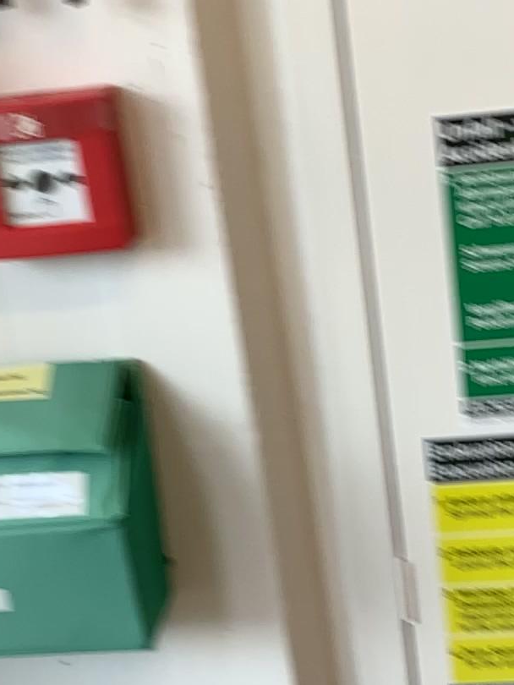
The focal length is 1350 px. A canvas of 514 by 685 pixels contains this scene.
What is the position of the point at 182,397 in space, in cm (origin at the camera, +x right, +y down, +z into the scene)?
(-7, 5, 122)

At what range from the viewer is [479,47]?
3.63ft

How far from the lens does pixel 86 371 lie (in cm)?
120

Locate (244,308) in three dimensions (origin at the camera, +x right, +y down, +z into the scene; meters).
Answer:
(-0.01, -0.03, 1.19)

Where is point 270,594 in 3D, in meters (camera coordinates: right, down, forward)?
(0.01, 0.24, 1.28)

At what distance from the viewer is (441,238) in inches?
46.0

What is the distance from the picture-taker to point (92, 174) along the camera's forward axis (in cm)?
113

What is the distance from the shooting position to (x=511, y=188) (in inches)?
45.0

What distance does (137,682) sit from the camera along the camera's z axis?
134 cm

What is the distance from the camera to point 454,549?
4.20ft

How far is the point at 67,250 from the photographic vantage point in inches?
45.9

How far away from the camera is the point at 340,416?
1248mm
